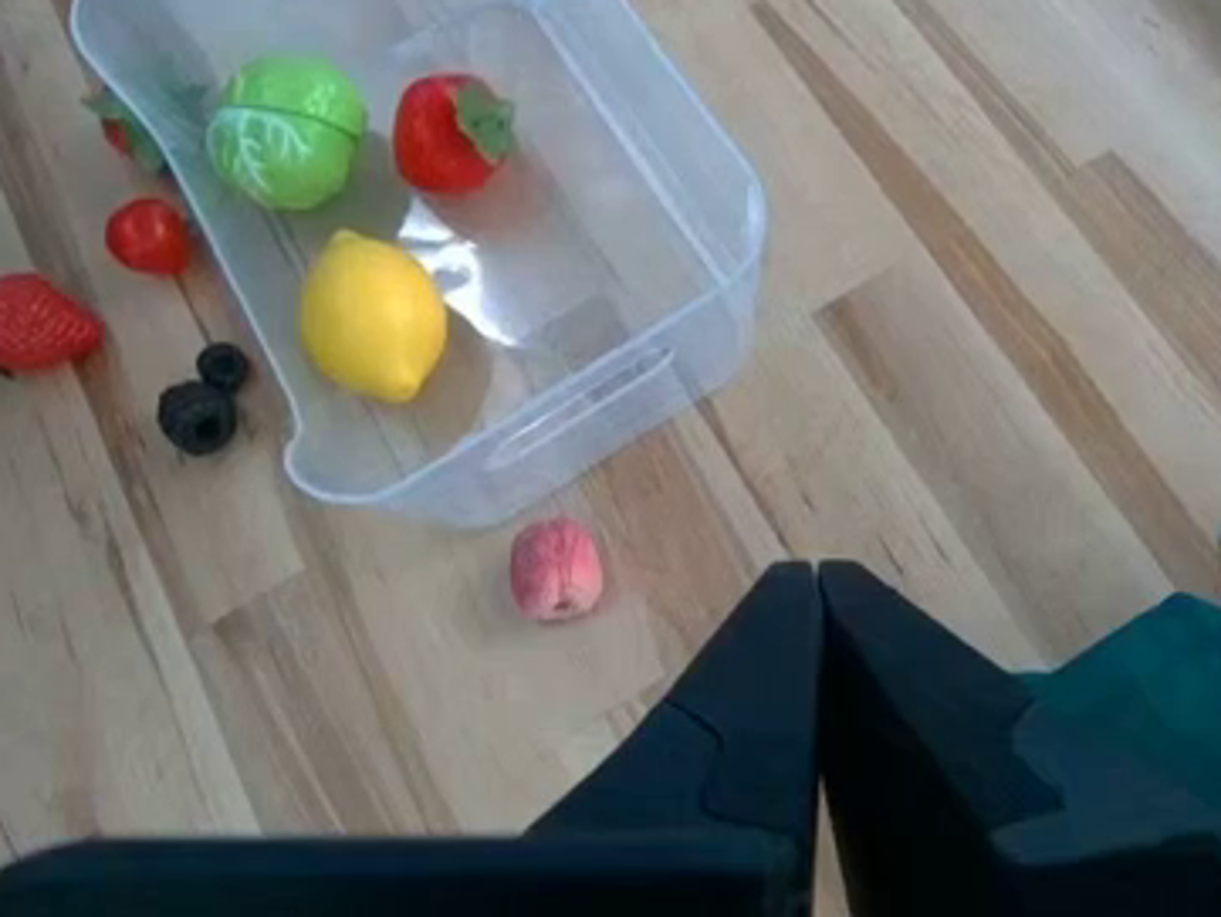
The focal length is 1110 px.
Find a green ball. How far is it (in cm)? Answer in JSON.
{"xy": [282, 137], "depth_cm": 36.3}
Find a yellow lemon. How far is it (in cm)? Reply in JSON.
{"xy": [370, 316], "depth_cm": 33.9}
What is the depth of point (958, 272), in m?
0.36
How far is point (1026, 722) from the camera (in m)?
0.07
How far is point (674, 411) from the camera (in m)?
0.35
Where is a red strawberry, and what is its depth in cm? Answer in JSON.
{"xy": [448, 137], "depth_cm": 37.1}
